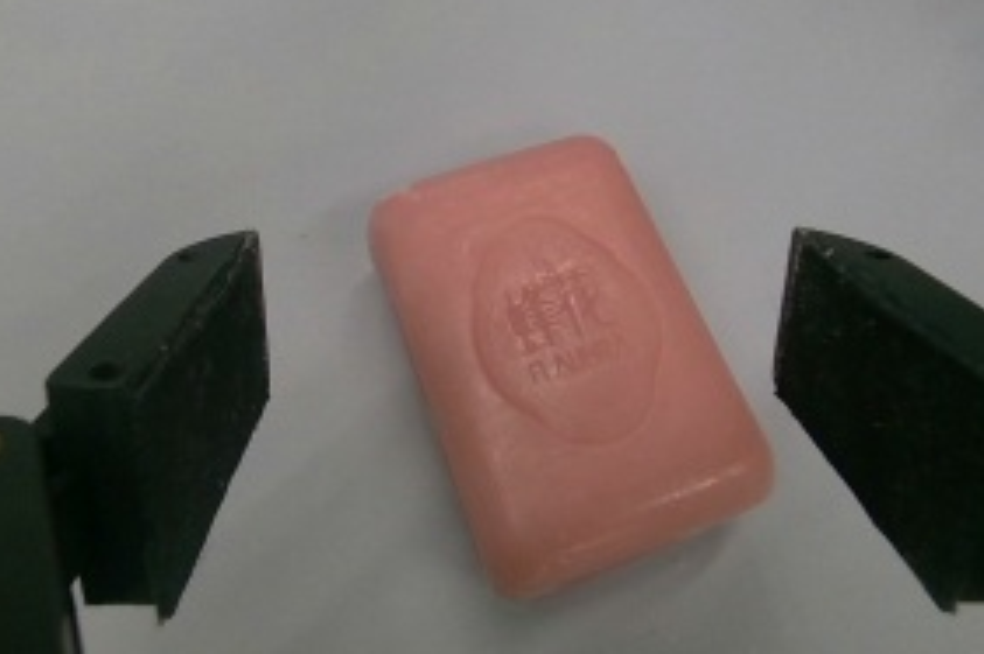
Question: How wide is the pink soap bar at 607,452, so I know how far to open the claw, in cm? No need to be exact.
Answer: 5cm

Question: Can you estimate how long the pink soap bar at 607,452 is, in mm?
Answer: 73mm

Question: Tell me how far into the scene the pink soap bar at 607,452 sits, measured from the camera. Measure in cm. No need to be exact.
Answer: 12cm

